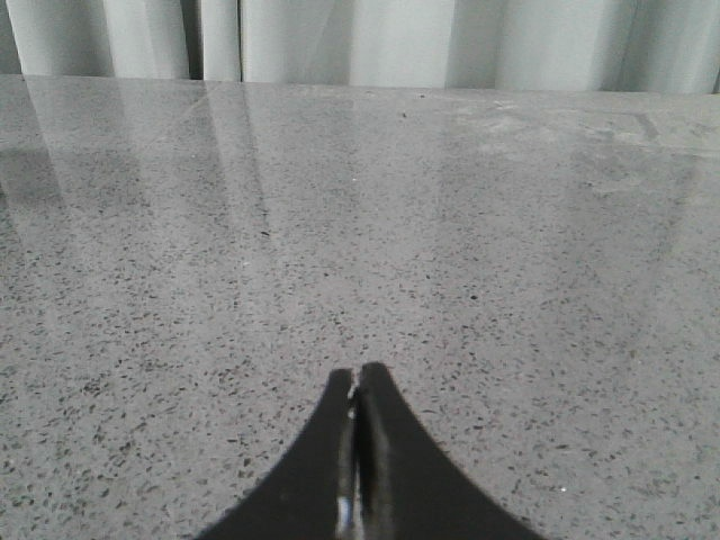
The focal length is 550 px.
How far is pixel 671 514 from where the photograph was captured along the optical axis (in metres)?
0.170

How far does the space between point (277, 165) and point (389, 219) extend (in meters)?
0.118

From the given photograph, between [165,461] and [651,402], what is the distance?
0.177 meters

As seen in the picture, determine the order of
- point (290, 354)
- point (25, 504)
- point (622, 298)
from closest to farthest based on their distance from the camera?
point (25, 504) < point (290, 354) < point (622, 298)

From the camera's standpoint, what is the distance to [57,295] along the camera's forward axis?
0.867 feet

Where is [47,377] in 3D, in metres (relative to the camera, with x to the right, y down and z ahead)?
(-0.120, 0.047, 0.217)

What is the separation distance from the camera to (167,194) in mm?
366

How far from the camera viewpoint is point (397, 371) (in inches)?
8.75

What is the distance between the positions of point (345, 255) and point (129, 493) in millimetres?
160

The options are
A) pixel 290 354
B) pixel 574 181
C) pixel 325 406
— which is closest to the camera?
pixel 325 406

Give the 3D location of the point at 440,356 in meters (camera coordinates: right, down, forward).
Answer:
(0.035, 0.041, 0.231)

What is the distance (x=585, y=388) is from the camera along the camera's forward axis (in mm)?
216

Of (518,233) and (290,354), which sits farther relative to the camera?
(518,233)

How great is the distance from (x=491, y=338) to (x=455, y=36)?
45.5 centimetres

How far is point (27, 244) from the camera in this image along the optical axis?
305mm

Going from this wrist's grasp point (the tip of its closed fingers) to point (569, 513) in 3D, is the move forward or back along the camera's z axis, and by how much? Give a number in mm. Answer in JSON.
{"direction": "forward", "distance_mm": 54}

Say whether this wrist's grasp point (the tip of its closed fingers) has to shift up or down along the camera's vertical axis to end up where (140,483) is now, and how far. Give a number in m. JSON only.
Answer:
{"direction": "down", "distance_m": 0.040}

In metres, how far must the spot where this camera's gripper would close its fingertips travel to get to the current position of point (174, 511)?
0.090

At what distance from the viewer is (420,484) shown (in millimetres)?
70

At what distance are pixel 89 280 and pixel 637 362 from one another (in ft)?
0.831

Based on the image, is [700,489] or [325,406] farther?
[700,489]

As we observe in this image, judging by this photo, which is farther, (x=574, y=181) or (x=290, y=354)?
(x=574, y=181)

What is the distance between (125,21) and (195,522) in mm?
592

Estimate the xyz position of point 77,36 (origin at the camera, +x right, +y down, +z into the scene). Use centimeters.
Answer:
(-32.3, -25.5, 64.6)

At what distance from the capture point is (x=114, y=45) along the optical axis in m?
0.630

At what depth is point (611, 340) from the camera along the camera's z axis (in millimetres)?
242

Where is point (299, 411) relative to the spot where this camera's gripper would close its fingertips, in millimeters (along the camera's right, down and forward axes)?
(-24, 25, 87)
